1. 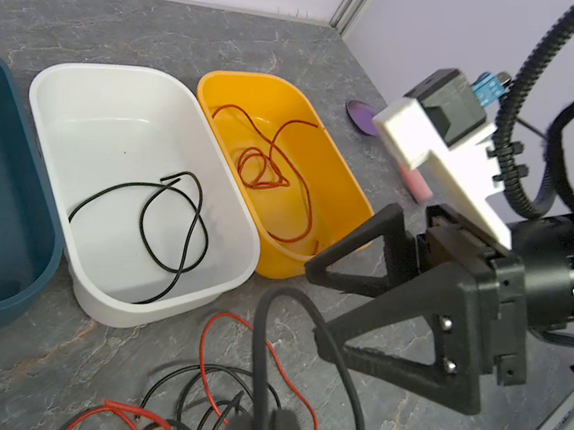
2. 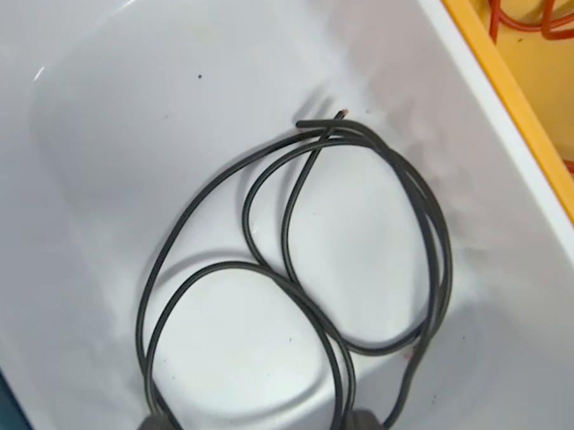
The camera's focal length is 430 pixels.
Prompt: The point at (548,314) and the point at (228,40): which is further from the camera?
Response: the point at (228,40)

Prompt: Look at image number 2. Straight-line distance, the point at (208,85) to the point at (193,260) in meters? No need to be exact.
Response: 0.07m

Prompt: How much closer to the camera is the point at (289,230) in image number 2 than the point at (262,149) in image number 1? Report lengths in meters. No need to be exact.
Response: 0.37m

